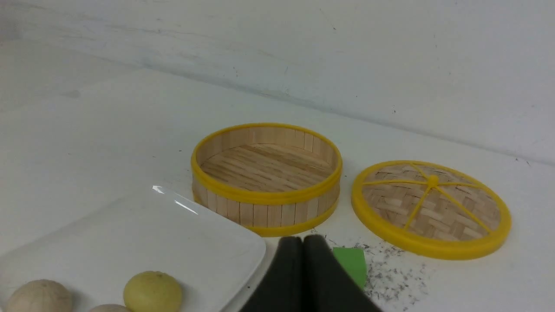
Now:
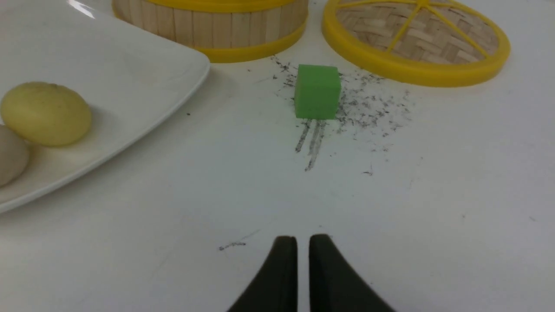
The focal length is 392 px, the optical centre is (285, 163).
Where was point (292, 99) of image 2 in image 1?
hidden
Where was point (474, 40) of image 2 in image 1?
[478, 216]
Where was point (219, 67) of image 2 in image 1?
[271, 240]
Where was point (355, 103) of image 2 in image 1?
[380, 276]
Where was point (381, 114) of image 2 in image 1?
[402, 288]
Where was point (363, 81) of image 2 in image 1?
[386, 254]
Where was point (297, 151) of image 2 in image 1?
out of view
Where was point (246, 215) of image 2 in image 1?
out of view
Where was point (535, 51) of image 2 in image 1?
[536, 220]
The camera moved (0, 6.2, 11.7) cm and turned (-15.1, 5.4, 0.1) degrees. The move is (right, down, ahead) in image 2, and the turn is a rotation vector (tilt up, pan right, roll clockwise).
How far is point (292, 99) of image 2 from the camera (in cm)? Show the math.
Match in image 1: hidden, so can't triangulate
Depth ≈ 36.5 cm
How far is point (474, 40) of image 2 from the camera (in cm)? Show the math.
Match in image 1: (478, 216)
Lens distortion: small
Without the rotation = (478, 216) rotated by (15.1, -5.4, -0.1) degrees = (434, 112)
Parallax in y = 112 − 40 = 72 px
Pixels from centre = 112 − 163 = -51 px
Depth = (focal length × move down − pixels from centre × move ahead) / parallax = (392 × 6.2 − (-51) × 11.7) / 72 = (2430.4 − (-596.7)) / 72 = 3027.1 / 72 = 42.0 cm
